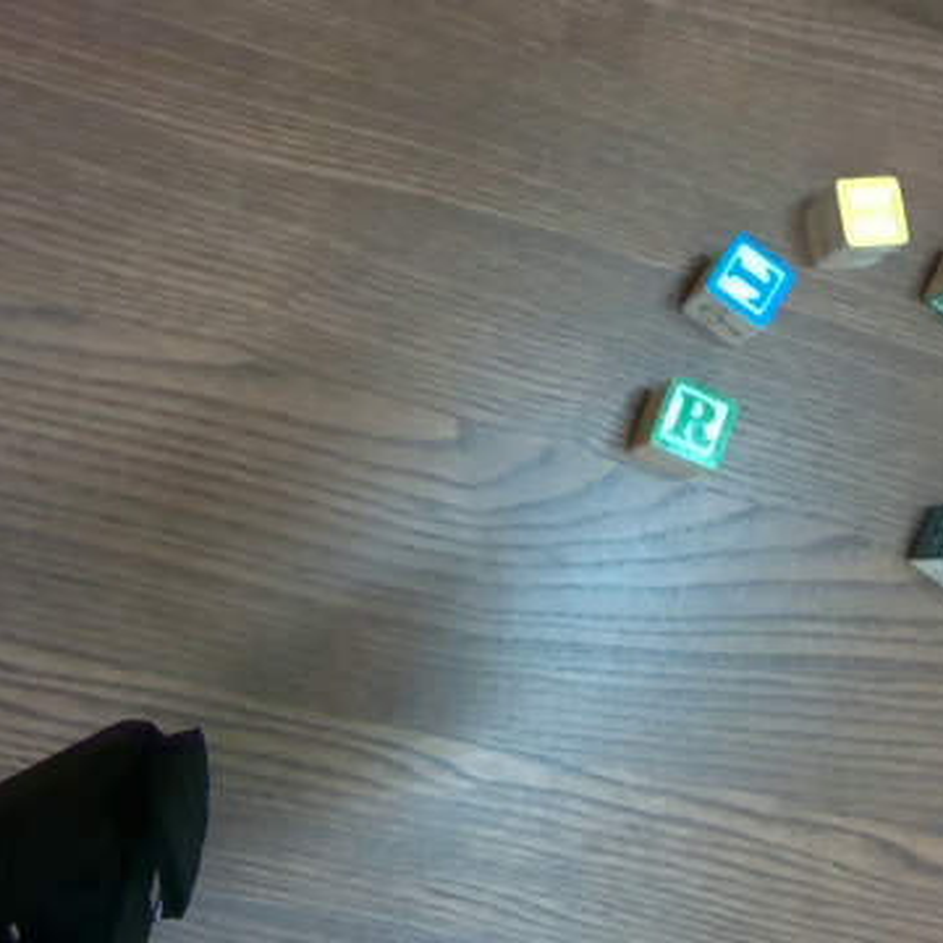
<question>In a left-right flipped copy of this picture, which side would the yellow cube near (857, 210) be on relative to the green-edged cube near (690, 417), left or right?</question>
<answer>left</answer>
<question>To line the green-edged cube near (690, 417) up vertically with the yellow cube near (857, 210) in the picture, must the green-edged cube near (690, 417) slide to the left?</question>
<answer>no</answer>
<question>For the quickest grab of the blue-lettered cube near (747, 284), should the gripper parked at the right or left edge of the picture be used?</question>
<answer>right</answer>
